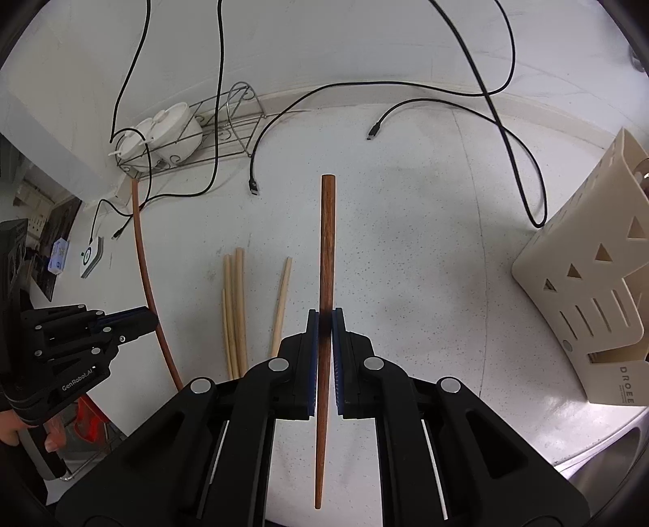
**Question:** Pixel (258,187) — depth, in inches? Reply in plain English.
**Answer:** It's roughly 12.0 inches from the lens.

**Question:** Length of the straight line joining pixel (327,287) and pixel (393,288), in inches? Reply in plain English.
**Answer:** About 4.5 inches, straight-line.

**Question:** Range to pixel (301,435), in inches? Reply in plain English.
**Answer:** Somewhere near 7.4 inches.

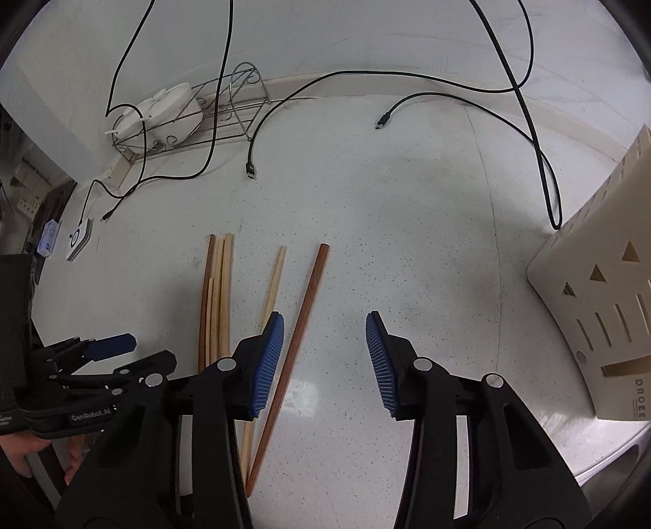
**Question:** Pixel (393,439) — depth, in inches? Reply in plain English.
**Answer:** It's roughly 5.8 inches from the lens.

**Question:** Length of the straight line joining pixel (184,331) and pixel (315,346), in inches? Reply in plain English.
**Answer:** About 5.3 inches, straight-line.

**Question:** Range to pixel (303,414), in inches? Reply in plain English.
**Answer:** Somewhere near 6.7 inches.

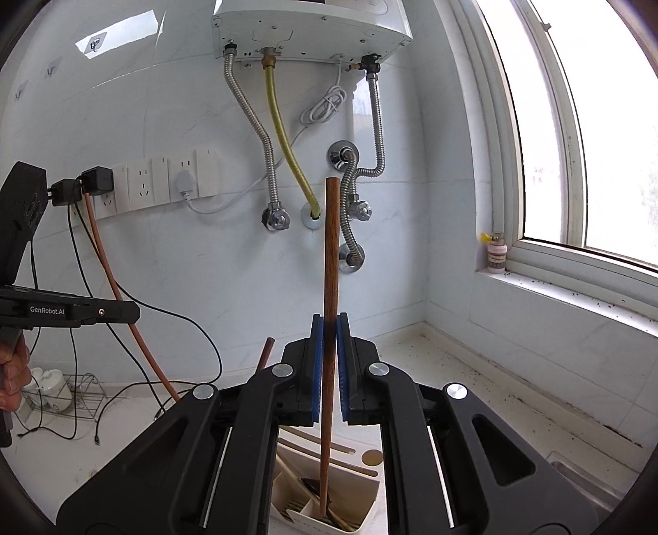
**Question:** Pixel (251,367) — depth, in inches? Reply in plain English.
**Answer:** It's roughly 19.7 inches from the lens.

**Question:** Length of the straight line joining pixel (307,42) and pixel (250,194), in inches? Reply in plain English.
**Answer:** About 12.1 inches, straight-line.

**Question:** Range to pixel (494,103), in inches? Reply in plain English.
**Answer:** Somewhere near 14.7 inches.

